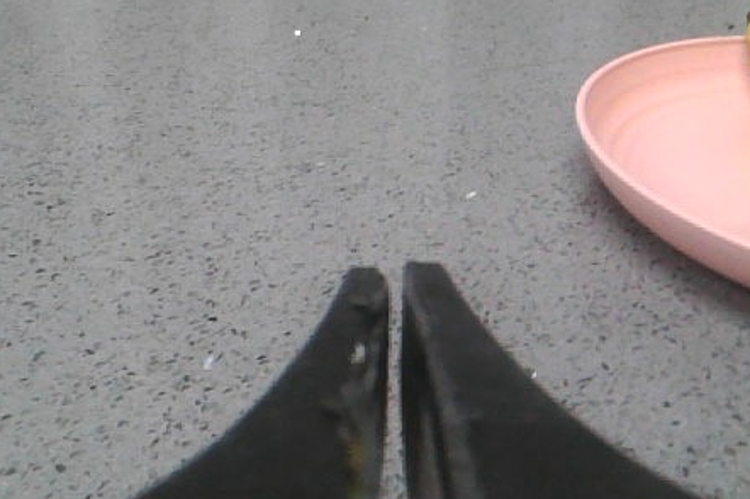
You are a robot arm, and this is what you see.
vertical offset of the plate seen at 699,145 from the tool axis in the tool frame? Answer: 0.054 meters down
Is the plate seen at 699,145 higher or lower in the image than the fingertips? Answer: higher
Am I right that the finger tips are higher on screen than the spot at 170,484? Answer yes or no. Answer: yes
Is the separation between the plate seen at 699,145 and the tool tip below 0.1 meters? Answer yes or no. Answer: no
